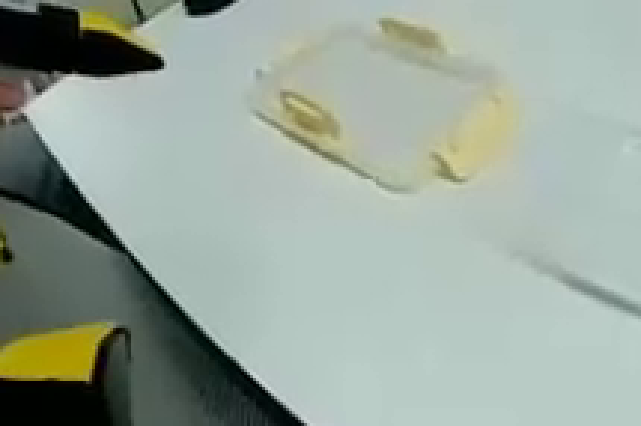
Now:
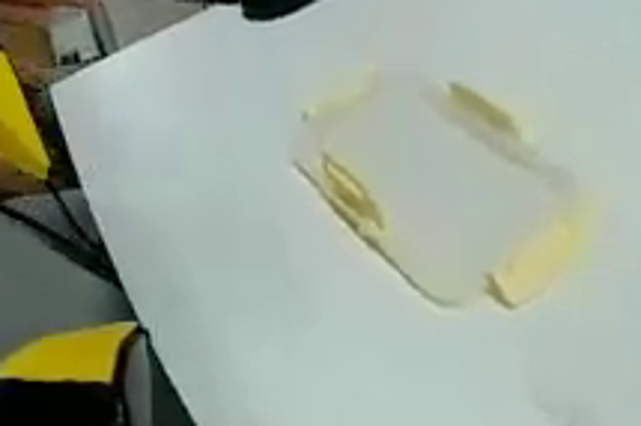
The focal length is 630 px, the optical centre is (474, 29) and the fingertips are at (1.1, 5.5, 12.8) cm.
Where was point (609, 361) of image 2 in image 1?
[554, 207]
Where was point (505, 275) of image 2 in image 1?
[452, 155]
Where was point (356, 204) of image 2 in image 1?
[314, 125]
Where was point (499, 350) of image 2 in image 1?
[455, 215]
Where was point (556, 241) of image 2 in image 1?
[492, 124]
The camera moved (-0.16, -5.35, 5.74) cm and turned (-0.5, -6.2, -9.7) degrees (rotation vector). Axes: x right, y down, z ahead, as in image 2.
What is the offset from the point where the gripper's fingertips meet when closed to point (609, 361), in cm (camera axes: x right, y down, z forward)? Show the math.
Same point in image 1: (554, 207)
Lens distortion: too large to triangulate
Estimated depth ~ 25.2 cm
Right of the camera ~ 6.1 cm
Down from the camera ~ 15.1 cm
Offset = (right, down, depth) - fingertips = (6.1, 15.1, 25.2) - (1.1, 5.5, 12.8) = (5.0, 9.6, 12.4) cm
Is that point where the fingertips would close? no
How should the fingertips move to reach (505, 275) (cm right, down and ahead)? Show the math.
Same point in image 1: (452, 155)
Lens distortion: too large to triangulate
Estimated depth ~ 29.0 cm
Right of the camera ~ 1.5 cm
Down from the camera ~ 12.0 cm
Offset = (right, down, depth) - fingertips = (1.5, 12.0, 29.0) - (1.1, 5.5, 12.8) = (0.4, 6.5, 16.2) cm
Is that point where the fingertips would close? no
